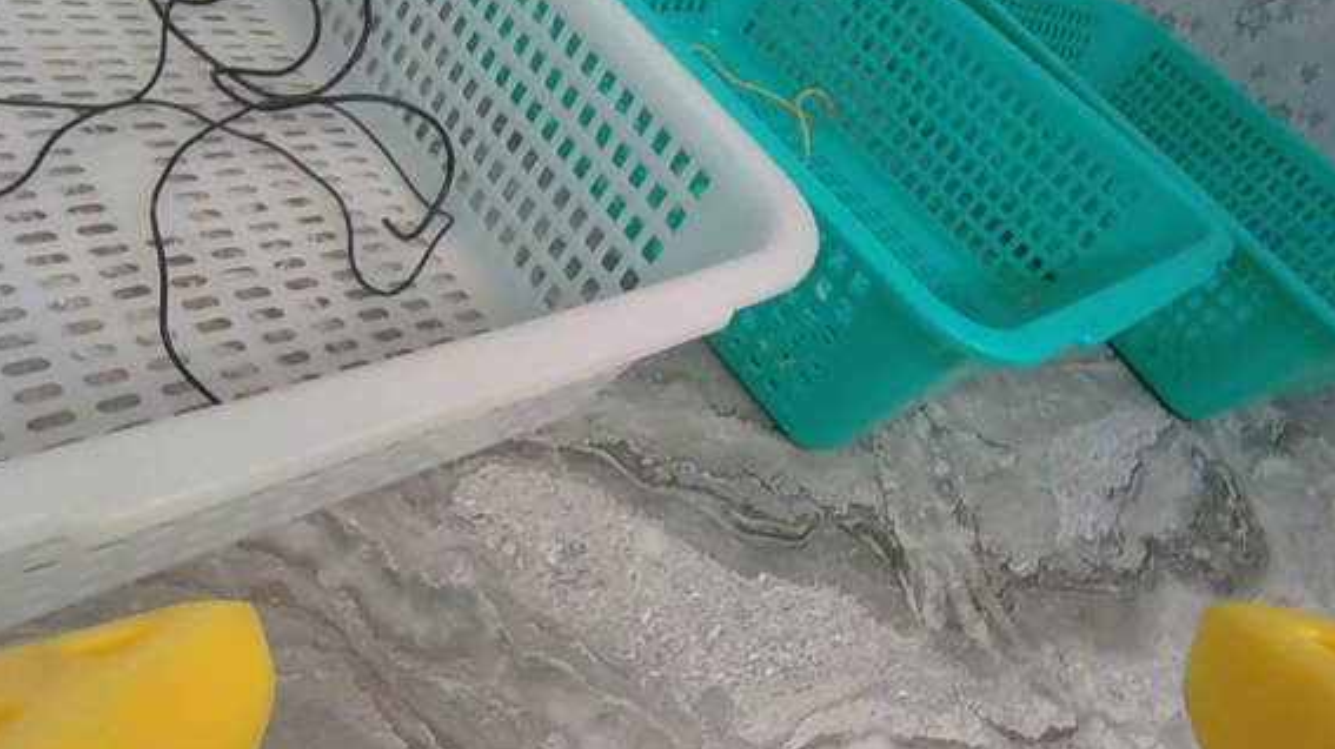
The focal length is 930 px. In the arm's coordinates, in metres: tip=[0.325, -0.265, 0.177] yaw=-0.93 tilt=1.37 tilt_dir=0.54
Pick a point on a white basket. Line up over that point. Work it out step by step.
White basket: at (620, 213)
Going straight down, the gripper lands: below the picture
Error right in the picture ≈ 0.004 m
Error up in the picture ≈ 0.215 m
Picture right, in the arm's axes = (cos(yaw), sin(yaw)) = (cos(-0.93), sin(-0.93)) = (0.598, -0.802)
Picture up, in the arm's axes = (-sin(yaw), cos(yaw)) = (0.802, 0.598)
Move = error right * picture right + error up * picture up = 0.004 * (0.598, -0.802) + 0.215 * (0.802, 0.598) = (0.175, 0.125) m
Target = tip + move = (0.325, -0.265) + (0.175, 0.125) = (0.500, -0.140) m
Length of the move = sqrt(0.175^2 + 0.125^2) = 0.215 m
Already lined up (within 0.02 m)? 0.215 >= 0.02, so no
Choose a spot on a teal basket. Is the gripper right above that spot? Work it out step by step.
Teal basket: at (997, 229)
Going straight down, the gripper lands: below the picture
Error right in the picture ≈ 0.214 m
Error up in the picture ≈ 0.366 m
Picture right, in the arm's axes = (cos(yaw), sin(yaw)) = (cos(-0.93), sin(-0.93)) = (0.598, -0.802)
Picture up, in the arm's axes = (-sin(yaw), cos(yaw)) = (0.802, 0.598)
Move = error right * picture right + error up * picture up = 0.214 * (0.598, -0.802) + 0.366 * (0.802, 0.598) = (0.422, 0.047) m
Target = tip + move = (0.325, -0.265) + (0.422, 0.047) = (0.747, -0.218) m
Length of the move = sqrt(0.422^2 + 0.047^2) = 0.425 m
Lined up (within 0.02 m)? 0.425 >= 0.02, so no
